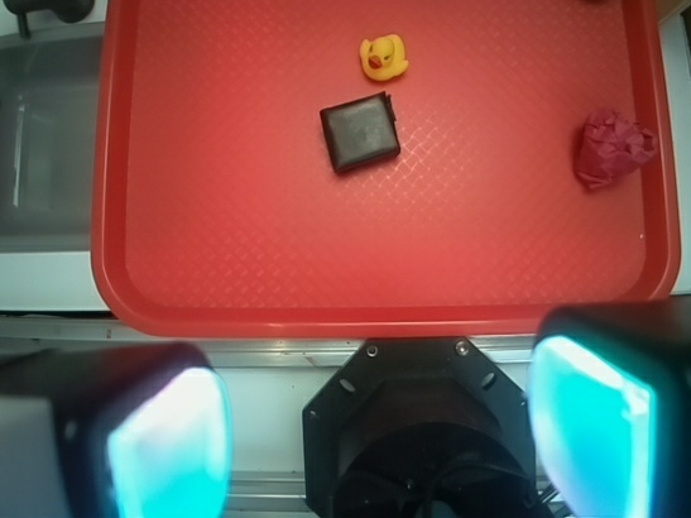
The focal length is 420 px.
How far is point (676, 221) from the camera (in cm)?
28.2
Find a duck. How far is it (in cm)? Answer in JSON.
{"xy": [383, 57], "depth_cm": 28.0}
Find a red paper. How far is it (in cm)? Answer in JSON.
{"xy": [613, 147], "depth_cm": 26.5}
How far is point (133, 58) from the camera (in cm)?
29.9
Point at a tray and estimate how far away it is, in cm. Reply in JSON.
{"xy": [254, 279], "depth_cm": 28.9}
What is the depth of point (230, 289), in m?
0.288
